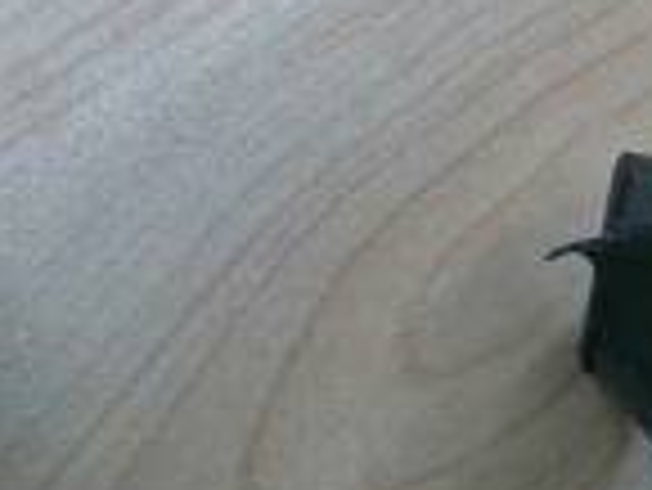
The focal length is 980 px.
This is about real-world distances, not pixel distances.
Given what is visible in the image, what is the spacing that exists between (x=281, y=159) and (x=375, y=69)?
17mm

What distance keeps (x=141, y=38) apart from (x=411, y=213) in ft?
0.125

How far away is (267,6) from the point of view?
0.393 ft

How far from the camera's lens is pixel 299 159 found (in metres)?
0.113

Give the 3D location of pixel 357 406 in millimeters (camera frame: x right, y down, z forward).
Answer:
(3, 17, 103)

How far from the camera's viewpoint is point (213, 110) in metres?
0.113

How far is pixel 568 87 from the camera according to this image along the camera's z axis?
12.1 centimetres

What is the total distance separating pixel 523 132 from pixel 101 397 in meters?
0.057

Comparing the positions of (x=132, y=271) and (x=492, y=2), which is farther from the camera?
(x=492, y=2)

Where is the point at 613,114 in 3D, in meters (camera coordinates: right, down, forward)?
(0.033, -0.015, 0.121)

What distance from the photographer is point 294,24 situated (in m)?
0.119

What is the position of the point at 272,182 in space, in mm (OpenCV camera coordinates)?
(-6, -7, 111)

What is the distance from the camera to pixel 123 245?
10.5cm

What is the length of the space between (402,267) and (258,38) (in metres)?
0.033

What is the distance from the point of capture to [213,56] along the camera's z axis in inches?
4.57

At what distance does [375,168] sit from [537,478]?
0.037 metres

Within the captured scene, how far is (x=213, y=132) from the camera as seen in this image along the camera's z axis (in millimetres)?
112

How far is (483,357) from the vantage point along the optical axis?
0.107m

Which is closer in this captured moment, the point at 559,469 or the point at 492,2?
the point at 559,469
